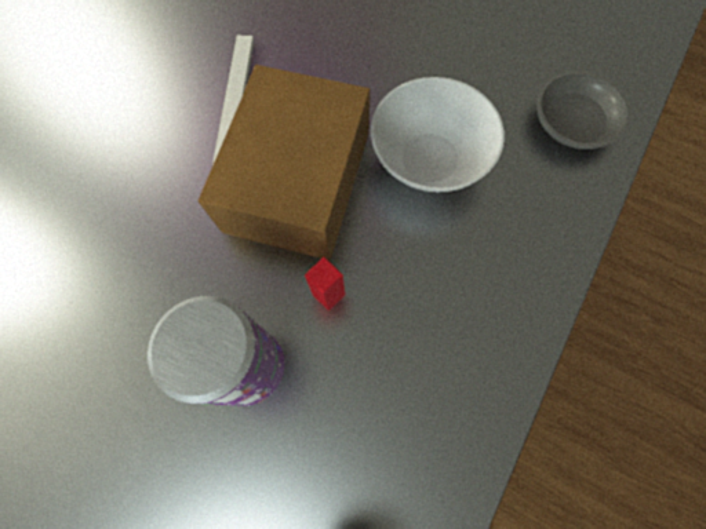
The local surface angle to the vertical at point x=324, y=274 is 90°.
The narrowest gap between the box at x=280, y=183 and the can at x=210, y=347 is 0.08 m.
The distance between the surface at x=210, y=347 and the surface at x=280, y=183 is 0.15 m.
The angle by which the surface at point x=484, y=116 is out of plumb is 27°.
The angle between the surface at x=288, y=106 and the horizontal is 0°.
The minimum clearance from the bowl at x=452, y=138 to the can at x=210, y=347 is 0.17 m.
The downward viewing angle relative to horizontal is 71°.
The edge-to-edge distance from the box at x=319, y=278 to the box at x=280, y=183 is 0.02 m.
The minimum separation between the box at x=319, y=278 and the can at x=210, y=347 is 0.05 m.
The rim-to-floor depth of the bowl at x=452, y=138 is 0.04 m.
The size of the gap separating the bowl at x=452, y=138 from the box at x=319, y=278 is 0.10 m.
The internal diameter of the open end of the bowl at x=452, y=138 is 0.12 m.
